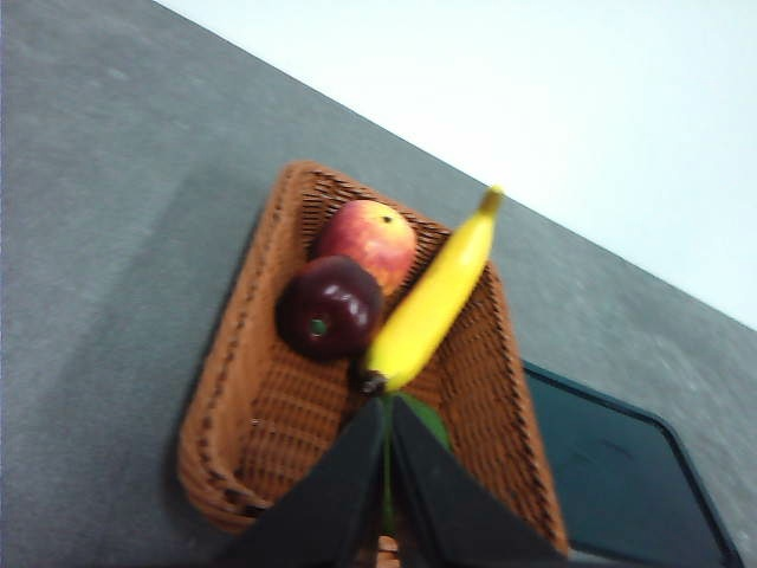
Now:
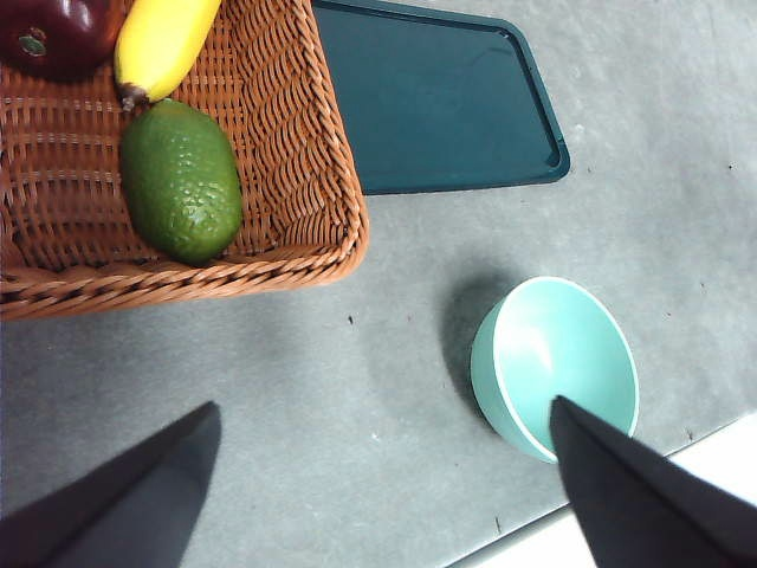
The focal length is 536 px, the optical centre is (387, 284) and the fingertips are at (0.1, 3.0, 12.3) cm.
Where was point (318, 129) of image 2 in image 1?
[520, 451]
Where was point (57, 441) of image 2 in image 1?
out of view
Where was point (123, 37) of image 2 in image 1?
[380, 337]
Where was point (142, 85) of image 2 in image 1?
[386, 375]
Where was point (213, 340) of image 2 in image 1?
out of view
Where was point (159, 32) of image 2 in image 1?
[406, 341]
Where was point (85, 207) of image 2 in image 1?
[301, 467]
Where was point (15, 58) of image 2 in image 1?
[294, 334]
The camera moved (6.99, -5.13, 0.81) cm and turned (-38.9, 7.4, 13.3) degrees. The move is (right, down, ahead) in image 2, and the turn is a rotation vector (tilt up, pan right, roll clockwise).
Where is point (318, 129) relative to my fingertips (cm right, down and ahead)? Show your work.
In image 1: (520, 451)
Lens distortion: small
With the camera's turn undone = (520, 451) rotated by (38.9, -7.4, -13.3) degrees = (441, 46)
Parallax in x = 441 − 318 = 123 px
Pixels from centre = 441 − 387 = 54 px
Depth = (focal length × move right − pixels from centre × move ahead) ÷ parallax = (536 × 6.99 − 54 × 0.81) ÷ 123 = (3746.64 − 43.74) ÷ 123 = 3702.9 ÷ 123 = 30.1 cm
Right of the camera = (x − centre x) × depth ÷ focal length = (318 − 387) × 30.1 ÷ 536 = -3.9 cm
Down from the camera = (y − centre y) × depth ÷ focal length = (129 − 284) × 30.1 ÷ 536 = -8.7 cm
Offset = (right, down, depth) − fingertips = (-3.9, -8.7, 30.1) − (0.1, 3.0, 12.3) = (-4.0, -11.7, 17.8) cm
Would the fingertips close on that exact spot? no
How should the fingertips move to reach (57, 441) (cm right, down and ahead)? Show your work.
In image 1: out of view, so can't triangulate
Estimated depth ≈ 24.7 cm
Right of the camera = (x − centre x) × depth ÷ focal length = (57 − 387) × 24.7 ÷ 536 = -15.2 cm
Down from the camera = (y − centre y) × depth ÷ focal length = (441 − 284) × 24.7 ÷ 536 = 7.2 cm
Offset = (right, down, depth) − fingertips = (-15.2, 7.2, 24.7) − (0.1, 3.0, 12.3) = (-15.3, 4.2, 12.4) cm
Would the fingertips close on that exact spot? no
